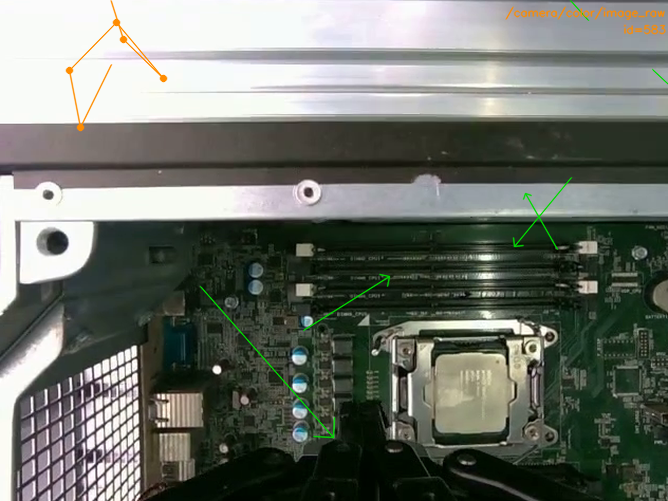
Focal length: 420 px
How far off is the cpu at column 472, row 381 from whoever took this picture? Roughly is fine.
9 inches
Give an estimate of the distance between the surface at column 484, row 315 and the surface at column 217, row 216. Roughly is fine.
7 inches
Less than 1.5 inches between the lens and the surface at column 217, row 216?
No
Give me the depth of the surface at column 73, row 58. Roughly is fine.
10 inches
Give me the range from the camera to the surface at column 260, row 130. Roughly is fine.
3 inches
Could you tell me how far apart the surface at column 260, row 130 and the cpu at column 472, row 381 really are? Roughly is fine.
8 inches
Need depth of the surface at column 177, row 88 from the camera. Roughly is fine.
10 inches
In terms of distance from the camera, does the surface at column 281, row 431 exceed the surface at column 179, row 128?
Yes
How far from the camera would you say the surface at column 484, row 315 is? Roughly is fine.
9 inches
